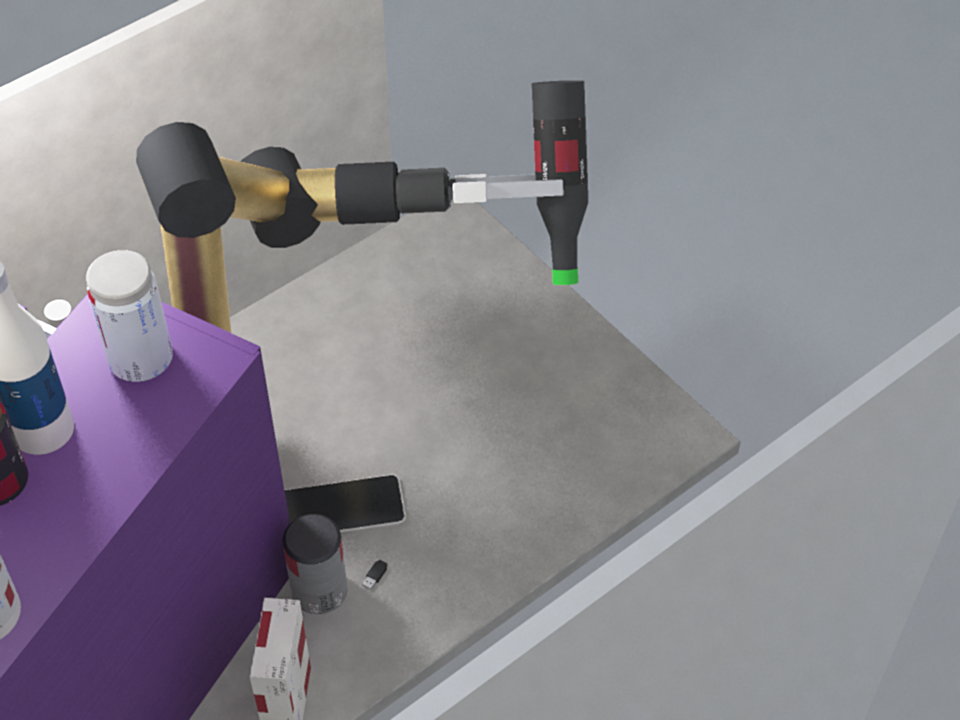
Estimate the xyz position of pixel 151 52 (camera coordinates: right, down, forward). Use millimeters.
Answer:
(-410, -384, 2061)

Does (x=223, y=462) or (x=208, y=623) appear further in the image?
(x=208, y=623)

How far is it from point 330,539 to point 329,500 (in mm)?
170

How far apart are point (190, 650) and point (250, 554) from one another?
0.404ft

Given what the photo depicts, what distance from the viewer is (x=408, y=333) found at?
2193mm

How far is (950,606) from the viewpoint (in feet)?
8.991

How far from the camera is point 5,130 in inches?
78.25

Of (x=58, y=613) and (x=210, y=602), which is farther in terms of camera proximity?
(x=210, y=602)

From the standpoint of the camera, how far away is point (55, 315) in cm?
191.3

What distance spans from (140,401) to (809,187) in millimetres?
2023

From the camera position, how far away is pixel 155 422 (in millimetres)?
1588

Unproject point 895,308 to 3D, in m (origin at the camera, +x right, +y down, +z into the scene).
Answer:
(0.787, -0.098, 3.131)

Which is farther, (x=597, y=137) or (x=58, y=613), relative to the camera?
(x=597, y=137)

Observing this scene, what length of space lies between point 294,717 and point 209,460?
335 mm

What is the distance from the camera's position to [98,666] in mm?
1589

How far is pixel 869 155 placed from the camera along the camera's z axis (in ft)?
11.083

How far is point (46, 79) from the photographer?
197.8cm

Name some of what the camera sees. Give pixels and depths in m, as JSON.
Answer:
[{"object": "phone", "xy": [352, 503], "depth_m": 2.020}, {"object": "box", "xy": [280, 662], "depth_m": 1.723}]
